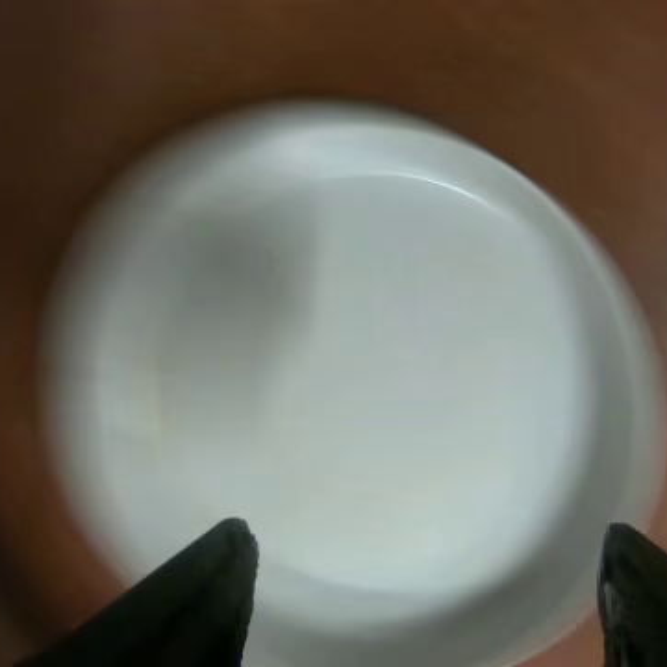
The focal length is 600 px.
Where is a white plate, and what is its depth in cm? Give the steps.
Pixel: (356, 373)
Opposite edges: (49, 385), (658, 385)
Apparent span = 658 - 49 = 609 px
Physical span: about 21.9 cm
Distance from the camera = focal length * physical span / apparent span = 600 * 21.9 / 609 = 21.6 cm
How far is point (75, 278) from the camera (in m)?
0.22
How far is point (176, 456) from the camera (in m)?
0.22
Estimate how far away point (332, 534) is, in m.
0.22
